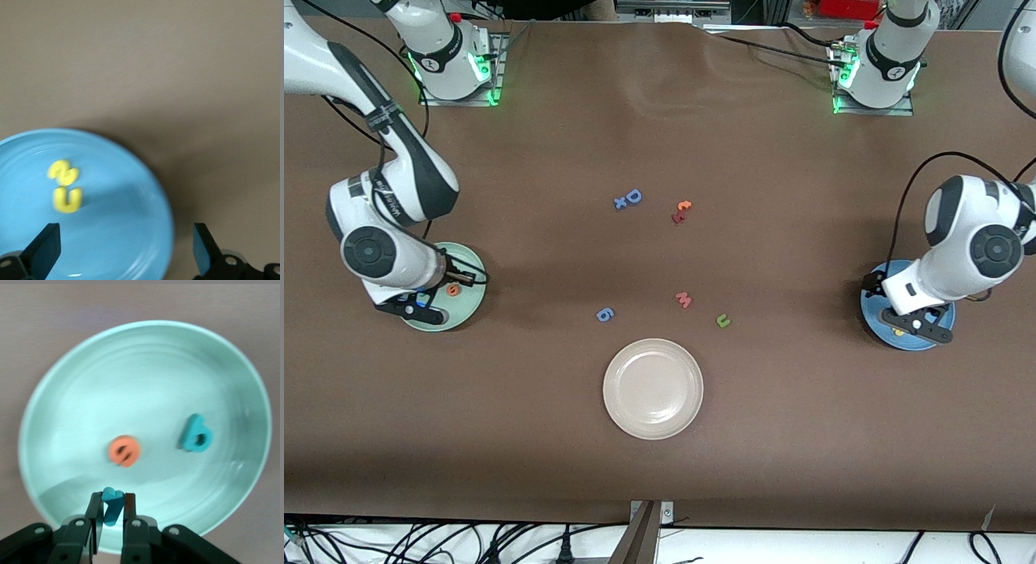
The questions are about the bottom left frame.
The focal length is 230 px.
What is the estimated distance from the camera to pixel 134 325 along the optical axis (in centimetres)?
14.5

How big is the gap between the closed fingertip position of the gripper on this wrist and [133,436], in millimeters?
60

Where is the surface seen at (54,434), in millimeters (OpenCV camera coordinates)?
(-68, 9, 175)

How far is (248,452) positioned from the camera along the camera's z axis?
0.678 feet

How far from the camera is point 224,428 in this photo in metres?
0.205

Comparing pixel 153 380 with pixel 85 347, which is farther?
pixel 153 380

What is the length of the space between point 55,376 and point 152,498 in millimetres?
142

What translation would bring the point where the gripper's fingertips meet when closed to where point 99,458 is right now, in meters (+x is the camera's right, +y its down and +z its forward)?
(-0.016, -0.031, 0.030)

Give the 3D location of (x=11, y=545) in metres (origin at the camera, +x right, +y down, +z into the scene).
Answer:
(-0.057, 0.054, 0.096)

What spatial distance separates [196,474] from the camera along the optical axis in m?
0.219

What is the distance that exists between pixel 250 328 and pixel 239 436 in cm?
9.1

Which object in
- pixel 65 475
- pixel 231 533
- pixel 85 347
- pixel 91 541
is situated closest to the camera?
pixel 91 541

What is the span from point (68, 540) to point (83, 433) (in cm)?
9.5

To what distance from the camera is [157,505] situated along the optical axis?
22.2 cm

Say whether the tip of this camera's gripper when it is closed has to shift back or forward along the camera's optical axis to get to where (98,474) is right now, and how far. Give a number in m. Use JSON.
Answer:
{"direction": "forward", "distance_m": 0.035}

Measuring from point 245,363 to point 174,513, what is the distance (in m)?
0.153

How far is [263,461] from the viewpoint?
0.199m

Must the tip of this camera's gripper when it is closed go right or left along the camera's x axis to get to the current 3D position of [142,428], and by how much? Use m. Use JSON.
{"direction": "right", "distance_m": 0.020}

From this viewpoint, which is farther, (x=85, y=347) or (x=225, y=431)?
(x=225, y=431)

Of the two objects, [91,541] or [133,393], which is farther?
[133,393]

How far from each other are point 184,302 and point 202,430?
0.102 m

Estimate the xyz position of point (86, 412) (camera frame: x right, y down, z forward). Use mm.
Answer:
(-43, -9, 178)

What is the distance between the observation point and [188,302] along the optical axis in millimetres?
171

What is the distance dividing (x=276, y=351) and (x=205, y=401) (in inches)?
2.91

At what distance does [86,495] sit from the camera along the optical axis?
7.91 inches

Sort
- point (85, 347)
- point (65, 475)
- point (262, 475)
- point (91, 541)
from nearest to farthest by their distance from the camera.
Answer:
point (91, 541) < point (85, 347) < point (65, 475) < point (262, 475)

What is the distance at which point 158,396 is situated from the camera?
18.6 cm
